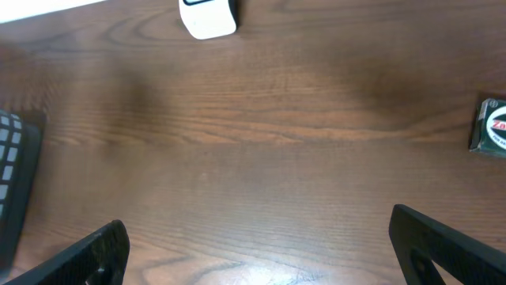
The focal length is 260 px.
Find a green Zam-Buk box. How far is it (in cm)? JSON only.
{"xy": [489, 131], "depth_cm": 29.6}
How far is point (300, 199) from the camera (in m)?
0.367
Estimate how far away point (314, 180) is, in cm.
36.8
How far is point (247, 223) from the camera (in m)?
0.382
